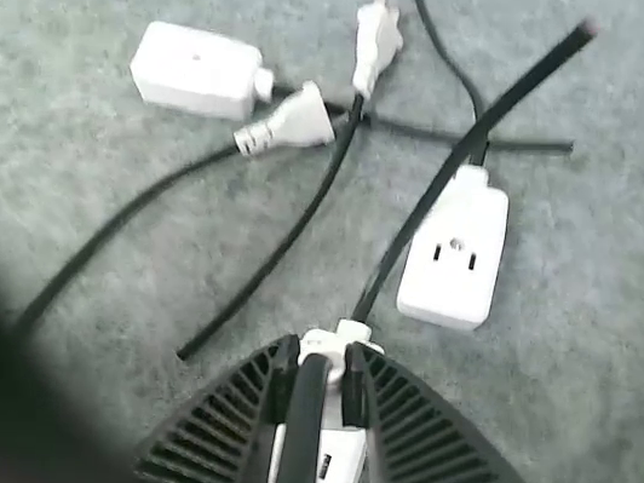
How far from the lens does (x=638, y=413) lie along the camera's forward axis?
172mm

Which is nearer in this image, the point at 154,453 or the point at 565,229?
the point at 154,453

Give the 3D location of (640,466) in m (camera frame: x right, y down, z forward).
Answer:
(0.100, 0.071, 0.166)

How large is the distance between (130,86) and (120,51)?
0.078 ft

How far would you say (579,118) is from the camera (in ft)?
0.72

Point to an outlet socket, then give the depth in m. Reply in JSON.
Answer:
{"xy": [328, 467], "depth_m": 0.160}

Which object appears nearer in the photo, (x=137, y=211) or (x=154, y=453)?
(x=154, y=453)

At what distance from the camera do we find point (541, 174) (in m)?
0.21

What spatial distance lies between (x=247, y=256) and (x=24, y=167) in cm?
10.9

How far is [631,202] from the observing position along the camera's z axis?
20.2 centimetres

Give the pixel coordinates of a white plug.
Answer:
(340,343)

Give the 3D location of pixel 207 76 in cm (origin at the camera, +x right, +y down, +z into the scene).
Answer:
(-4.7, -6.8, 22.9)

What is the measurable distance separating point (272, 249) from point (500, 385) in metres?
0.10

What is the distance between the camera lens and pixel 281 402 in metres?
0.11

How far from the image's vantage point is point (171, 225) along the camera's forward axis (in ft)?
0.73

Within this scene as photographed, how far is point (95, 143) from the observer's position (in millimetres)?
245

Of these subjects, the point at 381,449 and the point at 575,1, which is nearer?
the point at 381,449

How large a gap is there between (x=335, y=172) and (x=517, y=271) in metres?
0.08

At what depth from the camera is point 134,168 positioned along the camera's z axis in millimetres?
236
